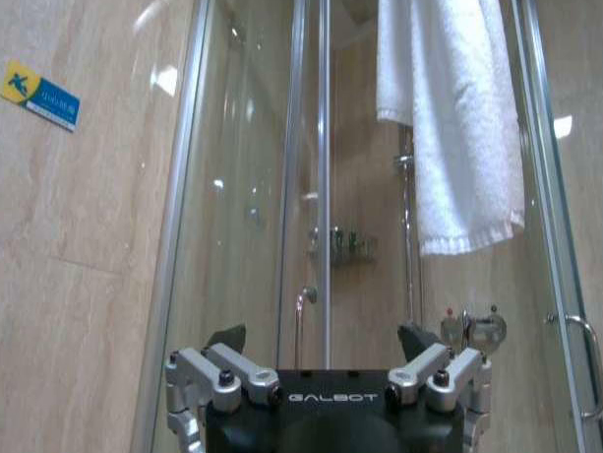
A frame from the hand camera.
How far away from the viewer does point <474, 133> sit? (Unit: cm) It's about 41.2 centimeters away.
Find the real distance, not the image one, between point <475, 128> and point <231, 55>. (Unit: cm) Roughly 86.6 centimeters in a straight line.
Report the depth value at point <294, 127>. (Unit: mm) Roughly 675 millimeters.
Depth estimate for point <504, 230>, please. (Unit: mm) It's 383 millimeters away.
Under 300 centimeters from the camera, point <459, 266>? yes
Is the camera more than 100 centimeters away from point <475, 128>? no
